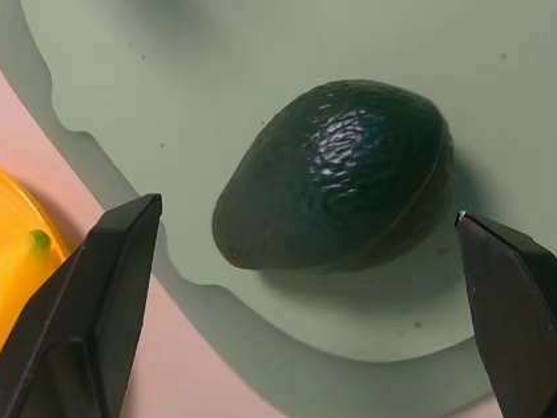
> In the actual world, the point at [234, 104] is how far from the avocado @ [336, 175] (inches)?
3.7 inches
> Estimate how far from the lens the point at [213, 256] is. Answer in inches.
8.8 inches
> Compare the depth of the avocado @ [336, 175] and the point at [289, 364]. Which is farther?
the point at [289, 364]
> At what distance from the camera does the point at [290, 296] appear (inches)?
8.3 inches
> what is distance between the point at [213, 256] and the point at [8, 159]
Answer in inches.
5.5 inches
